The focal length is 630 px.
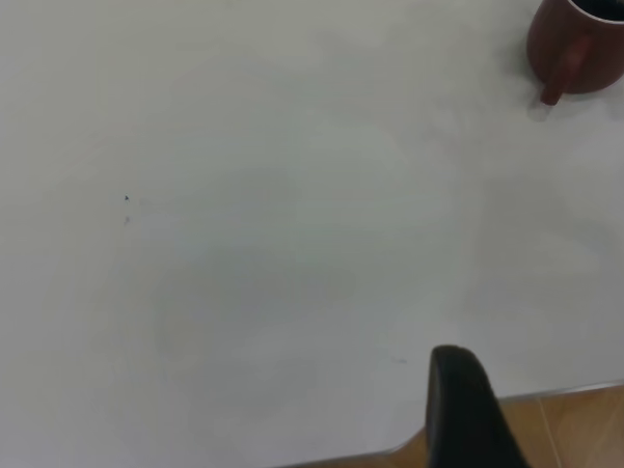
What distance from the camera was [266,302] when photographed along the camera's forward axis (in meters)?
0.499

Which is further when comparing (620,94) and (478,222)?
(620,94)

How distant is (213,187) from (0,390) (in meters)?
0.226

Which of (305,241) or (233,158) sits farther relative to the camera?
(233,158)

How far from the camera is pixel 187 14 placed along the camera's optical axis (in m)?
0.643

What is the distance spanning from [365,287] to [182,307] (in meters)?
0.145

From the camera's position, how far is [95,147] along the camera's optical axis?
56.9 cm

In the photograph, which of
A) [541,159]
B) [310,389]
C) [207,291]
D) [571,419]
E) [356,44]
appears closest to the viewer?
[310,389]

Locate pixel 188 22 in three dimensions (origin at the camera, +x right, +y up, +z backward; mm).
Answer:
(-122, 209, -637)

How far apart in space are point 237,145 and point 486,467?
50.6cm

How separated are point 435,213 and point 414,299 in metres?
0.081

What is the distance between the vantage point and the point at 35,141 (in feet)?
1.878

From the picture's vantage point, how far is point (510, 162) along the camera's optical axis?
0.556 meters

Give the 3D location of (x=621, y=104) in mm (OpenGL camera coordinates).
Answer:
(280, 118, -584)

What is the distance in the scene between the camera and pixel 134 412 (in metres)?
0.461

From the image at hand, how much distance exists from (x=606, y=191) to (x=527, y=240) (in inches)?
3.37

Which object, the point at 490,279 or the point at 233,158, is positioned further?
the point at 233,158

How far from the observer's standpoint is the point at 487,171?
55.2cm

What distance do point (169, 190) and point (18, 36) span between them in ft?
0.788

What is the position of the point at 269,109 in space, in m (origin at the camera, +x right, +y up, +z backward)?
(-0.039, 0.115, -0.587)

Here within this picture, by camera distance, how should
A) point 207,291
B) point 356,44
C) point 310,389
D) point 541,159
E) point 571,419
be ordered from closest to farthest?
1. point 310,389
2. point 207,291
3. point 541,159
4. point 356,44
5. point 571,419

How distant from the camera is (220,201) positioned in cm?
54.2

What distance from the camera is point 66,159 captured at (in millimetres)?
564
